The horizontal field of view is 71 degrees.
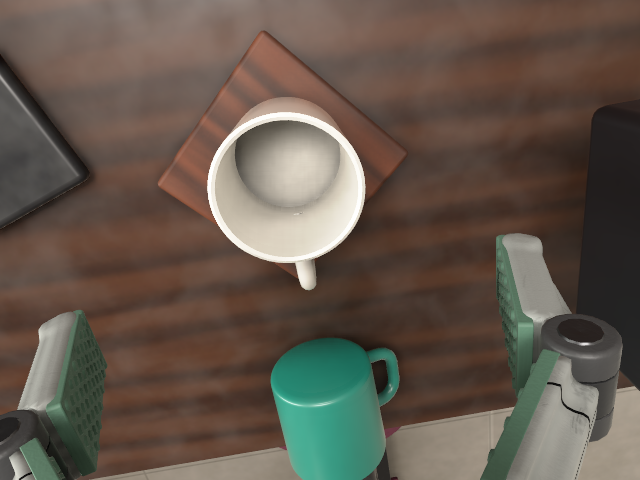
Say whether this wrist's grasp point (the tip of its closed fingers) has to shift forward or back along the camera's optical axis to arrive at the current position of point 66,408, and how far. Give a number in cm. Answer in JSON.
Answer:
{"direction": "back", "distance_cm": 4.5}

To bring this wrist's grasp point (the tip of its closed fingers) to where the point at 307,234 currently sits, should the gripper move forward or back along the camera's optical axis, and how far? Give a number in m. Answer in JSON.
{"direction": "forward", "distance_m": 0.145}

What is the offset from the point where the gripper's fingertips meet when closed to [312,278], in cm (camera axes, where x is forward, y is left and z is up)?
(14.1, -0.4, -0.4)

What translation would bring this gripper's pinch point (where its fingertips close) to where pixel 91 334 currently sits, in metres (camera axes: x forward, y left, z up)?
(-0.003, 0.069, -0.011)

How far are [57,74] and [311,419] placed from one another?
31.1 cm

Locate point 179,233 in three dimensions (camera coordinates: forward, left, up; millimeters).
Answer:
(370, 115, 5)

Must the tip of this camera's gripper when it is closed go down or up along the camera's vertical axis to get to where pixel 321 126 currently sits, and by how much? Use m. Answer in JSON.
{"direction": "up", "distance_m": 0.083}

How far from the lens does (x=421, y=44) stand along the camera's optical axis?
32.3cm

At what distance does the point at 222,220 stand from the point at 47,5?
192mm

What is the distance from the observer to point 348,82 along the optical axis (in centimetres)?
33.0

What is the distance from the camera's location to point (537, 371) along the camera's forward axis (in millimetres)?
93

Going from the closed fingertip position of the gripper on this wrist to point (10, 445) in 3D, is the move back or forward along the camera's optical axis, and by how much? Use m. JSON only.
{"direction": "back", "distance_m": 0.059}

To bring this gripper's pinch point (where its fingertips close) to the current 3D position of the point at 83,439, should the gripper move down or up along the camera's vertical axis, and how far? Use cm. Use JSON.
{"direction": "down", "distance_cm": 3.0}

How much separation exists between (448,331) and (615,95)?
237mm

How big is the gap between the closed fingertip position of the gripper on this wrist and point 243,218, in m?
0.151

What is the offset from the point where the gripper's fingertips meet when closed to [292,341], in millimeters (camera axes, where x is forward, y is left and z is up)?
(264, 17, -73)

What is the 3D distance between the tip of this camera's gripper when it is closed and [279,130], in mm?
199

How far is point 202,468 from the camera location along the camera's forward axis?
61.60 inches

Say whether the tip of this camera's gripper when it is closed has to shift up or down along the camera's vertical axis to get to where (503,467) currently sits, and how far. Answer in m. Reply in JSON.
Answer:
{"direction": "down", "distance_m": 0.017}

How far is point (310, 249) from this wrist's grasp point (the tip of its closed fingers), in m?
0.125
